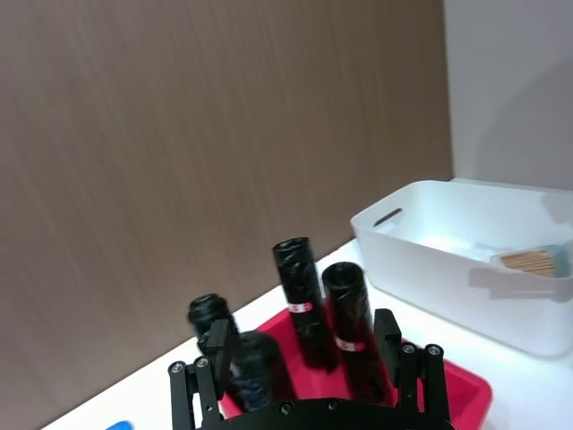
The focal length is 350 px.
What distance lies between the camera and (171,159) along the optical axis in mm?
491

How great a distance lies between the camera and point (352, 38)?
62.8cm

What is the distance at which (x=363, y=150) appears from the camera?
0.696 m

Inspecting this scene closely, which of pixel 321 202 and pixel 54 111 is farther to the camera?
pixel 321 202

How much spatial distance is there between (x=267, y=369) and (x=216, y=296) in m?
0.113

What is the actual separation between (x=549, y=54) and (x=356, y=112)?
1.172 feet

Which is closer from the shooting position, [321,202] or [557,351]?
[557,351]

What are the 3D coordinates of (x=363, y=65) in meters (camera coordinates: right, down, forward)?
(0.140, -0.267, 0.653)

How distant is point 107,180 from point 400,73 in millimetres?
581

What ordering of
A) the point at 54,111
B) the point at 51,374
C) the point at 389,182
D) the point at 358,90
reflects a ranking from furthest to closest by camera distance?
the point at 389,182 → the point at 358,90 → the point at 51,374 → the point at 54,111

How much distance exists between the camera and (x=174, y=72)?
0.472 metres

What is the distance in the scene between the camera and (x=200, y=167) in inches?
20.38

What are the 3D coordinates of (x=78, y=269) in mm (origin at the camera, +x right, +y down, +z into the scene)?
(-268, 76, 447)

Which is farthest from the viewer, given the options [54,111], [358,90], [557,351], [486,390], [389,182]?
[389,182]

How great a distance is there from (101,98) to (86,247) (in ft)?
0.616

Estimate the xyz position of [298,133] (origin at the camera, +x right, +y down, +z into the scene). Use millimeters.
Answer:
(18, -131, 604)

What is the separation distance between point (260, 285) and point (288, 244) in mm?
228

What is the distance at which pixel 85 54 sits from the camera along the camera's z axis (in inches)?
16.26

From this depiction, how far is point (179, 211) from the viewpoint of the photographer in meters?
0.511

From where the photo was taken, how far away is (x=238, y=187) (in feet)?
1.830

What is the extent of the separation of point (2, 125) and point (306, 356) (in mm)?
436

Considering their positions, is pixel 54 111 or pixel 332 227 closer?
pixel 54 111

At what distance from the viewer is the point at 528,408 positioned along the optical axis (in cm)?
34.2
